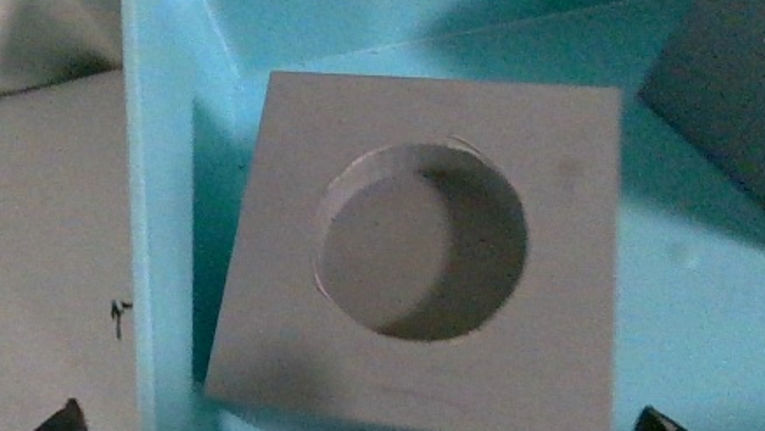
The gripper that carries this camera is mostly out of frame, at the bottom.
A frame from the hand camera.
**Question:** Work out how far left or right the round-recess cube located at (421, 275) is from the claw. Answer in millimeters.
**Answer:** Something like 26 mm to the right.

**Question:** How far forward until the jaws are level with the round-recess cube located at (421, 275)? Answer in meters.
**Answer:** 0.070 m in the pointing direction.

